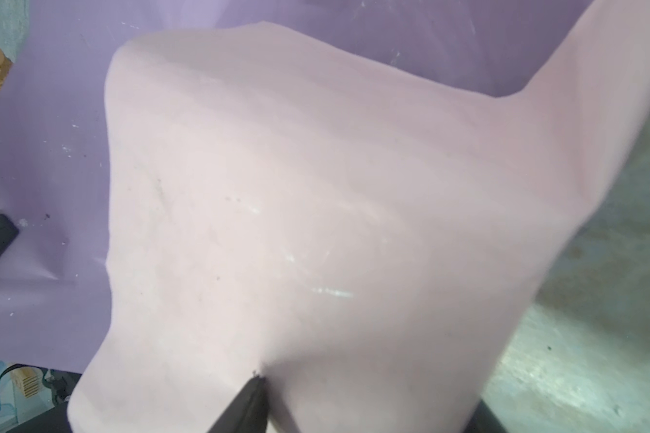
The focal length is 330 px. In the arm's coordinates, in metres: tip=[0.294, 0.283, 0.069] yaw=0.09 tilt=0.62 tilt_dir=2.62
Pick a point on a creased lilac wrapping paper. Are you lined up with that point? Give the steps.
Creased lilac wrapping paper: pixel (467, 25)
Where the gripper would land if it went straight down: (429, 318)
Gap right in the image ≈ 0.012 m
Gap up in the image ≈ 0.110 m
Image right, in the arm's axes = (cos(yaw), sin(yaw)) = (cos(0.09), sin(0.09)) = (0.996, 0.090)
Image up, in the arm's axes = (-sin(yaw), cos(yaw)) = (-0.090, 0.996)
Move = gap right × image right + gap up × image up = 0.012 × (0.996, 0.090) + 0.110 × (-0.090, 0.996) = (0.002, 0.111) m
New position = tip + move = (0.294, 0.283) + (0.002, 0.111) = (0.296, 0.394) m
Distance to move = √(0.002² + 0.111²) = 0.111 m
Lined up (within 0.02 m)? 0.111 ≥ 0.02, so no
